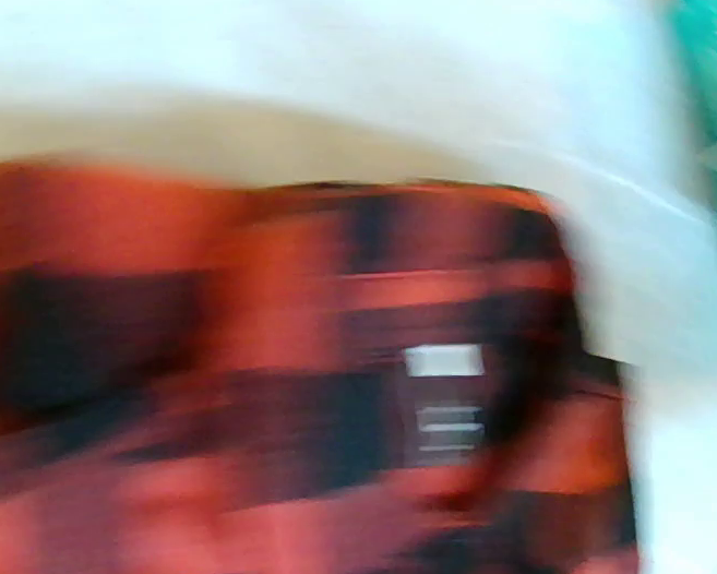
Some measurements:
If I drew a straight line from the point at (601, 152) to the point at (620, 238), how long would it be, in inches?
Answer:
2in
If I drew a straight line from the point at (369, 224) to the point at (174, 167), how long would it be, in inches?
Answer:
3in
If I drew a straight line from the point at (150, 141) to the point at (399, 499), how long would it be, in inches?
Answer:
6in
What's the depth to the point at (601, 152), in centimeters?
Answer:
43cm
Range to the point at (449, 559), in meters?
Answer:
0.22m
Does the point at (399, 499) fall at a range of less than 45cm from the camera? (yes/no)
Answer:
Yes
